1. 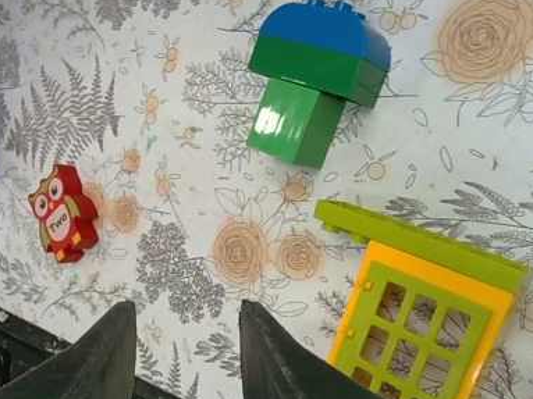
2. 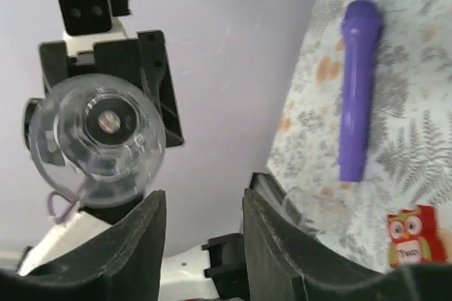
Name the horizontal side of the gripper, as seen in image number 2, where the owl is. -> right
